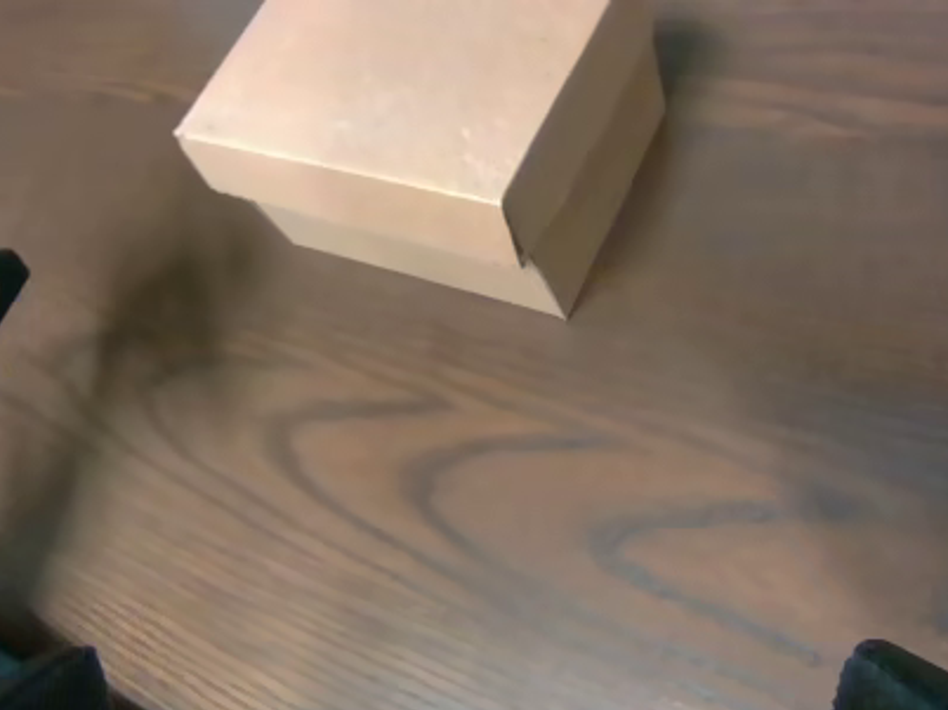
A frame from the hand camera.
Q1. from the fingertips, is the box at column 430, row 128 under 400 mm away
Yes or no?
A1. Yes

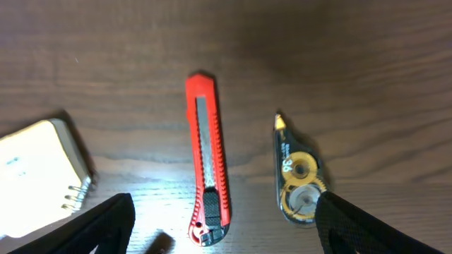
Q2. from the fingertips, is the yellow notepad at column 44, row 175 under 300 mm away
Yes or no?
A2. Yes

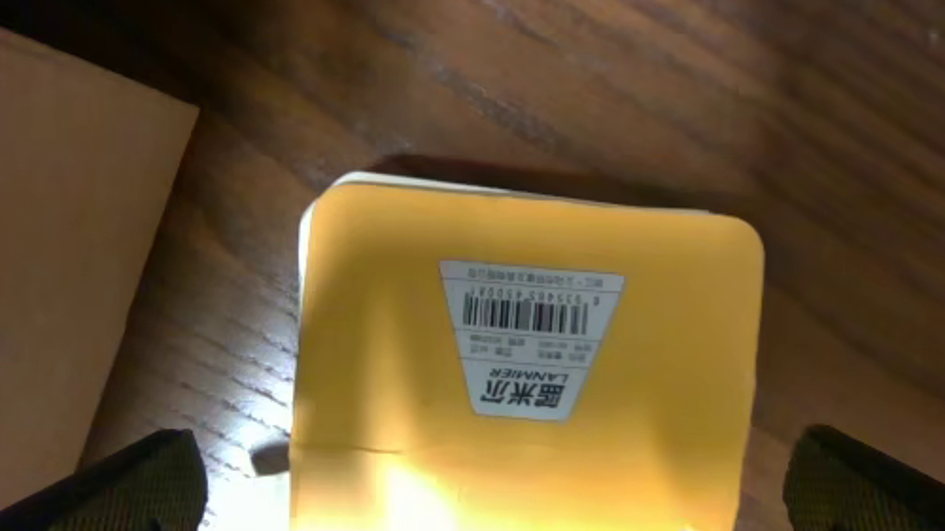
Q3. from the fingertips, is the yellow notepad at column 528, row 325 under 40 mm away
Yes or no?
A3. Yes

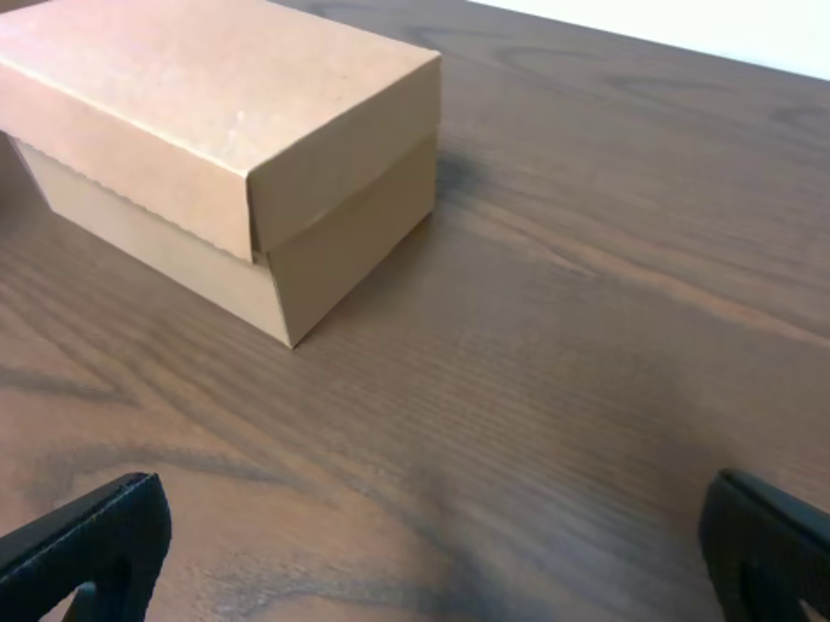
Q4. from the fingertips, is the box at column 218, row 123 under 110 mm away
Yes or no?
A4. No

